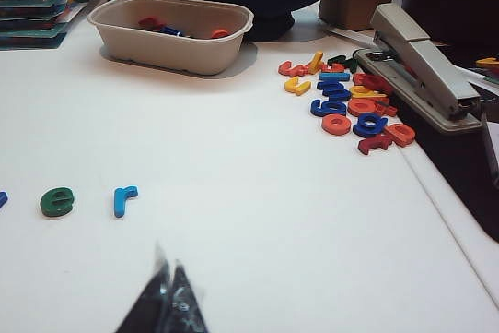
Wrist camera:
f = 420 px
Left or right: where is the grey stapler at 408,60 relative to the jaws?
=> Right
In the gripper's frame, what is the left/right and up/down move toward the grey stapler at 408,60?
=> 19 centimetres to the right, 9 centimetres down
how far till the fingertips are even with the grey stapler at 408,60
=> 31 centimetres
